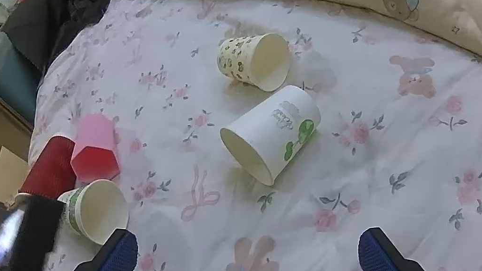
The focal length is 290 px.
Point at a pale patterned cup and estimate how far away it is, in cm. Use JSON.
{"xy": [257, 59], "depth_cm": 31.4}
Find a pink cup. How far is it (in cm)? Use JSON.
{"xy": [95, 157], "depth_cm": 33.3}
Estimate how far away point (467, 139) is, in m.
0.214
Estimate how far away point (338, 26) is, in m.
0.347
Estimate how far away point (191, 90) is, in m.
0.401
